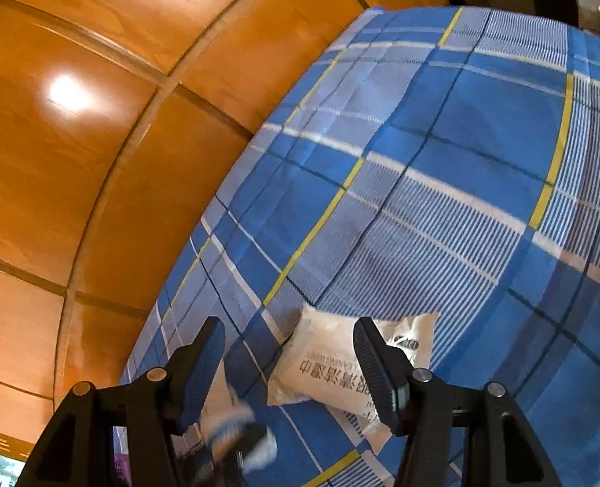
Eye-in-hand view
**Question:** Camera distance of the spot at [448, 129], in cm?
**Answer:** approximately 17.4 centimetres

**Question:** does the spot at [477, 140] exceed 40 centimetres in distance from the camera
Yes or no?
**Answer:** no

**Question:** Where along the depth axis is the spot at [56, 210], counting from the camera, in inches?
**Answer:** approximately 10.8 inches

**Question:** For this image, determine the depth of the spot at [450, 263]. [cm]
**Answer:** approximately 14.6 centimetres

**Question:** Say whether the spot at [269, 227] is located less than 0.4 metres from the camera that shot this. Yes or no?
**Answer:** yes

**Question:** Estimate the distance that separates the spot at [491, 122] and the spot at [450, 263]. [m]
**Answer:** approximately 0.114 metres

